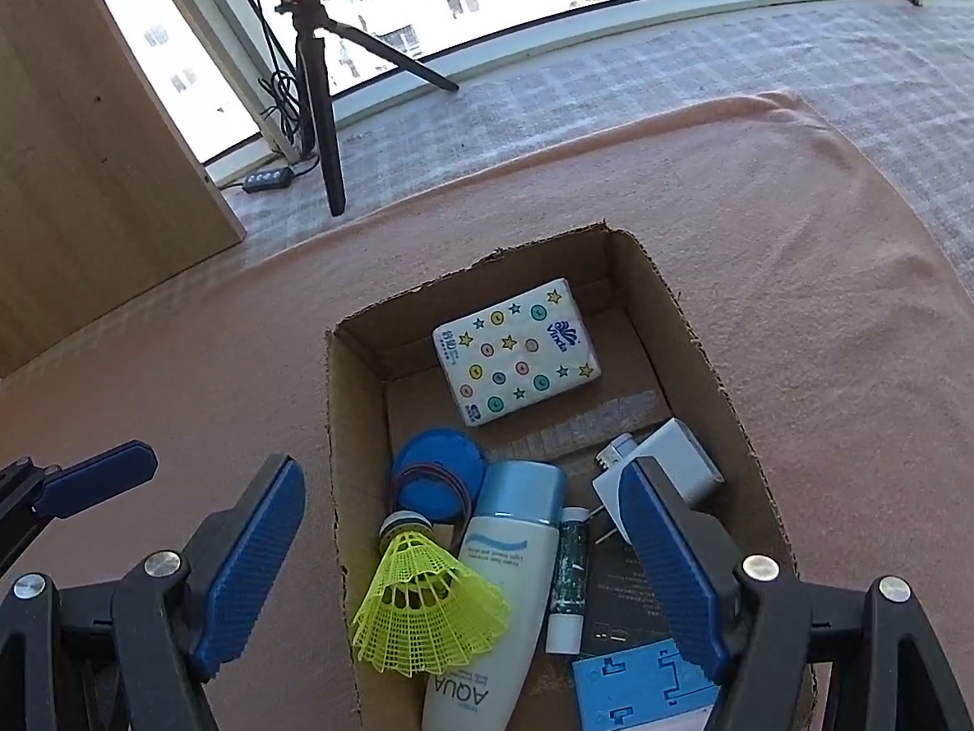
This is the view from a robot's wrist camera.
If the two were slid sideways, each keeping its distance from the camera, until they overlapped in the picture, which of the white patterned tissue pack or the blue block seen at (x=646, y=683) would be on top? the blue block
Is the wooden board seen at (x=34, y=186) closer to the image's right edge than to its left edge? no
